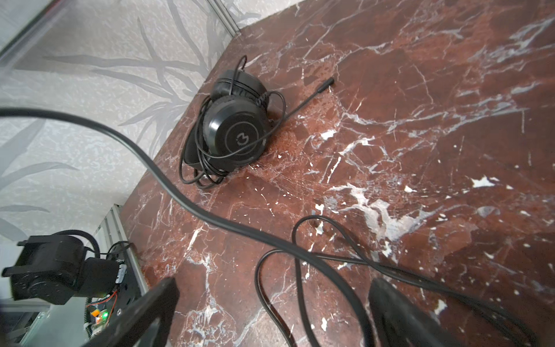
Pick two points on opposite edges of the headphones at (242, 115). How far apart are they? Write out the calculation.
Real size ≈ 12.5 cm
Opposite edges: (213, 86), (267, 140)
Size in the image = √((267 − 213)² + (140 − 86)²) = 76 px
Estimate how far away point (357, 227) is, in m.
0.20
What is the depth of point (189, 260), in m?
0.32
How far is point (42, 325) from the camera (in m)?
0.53
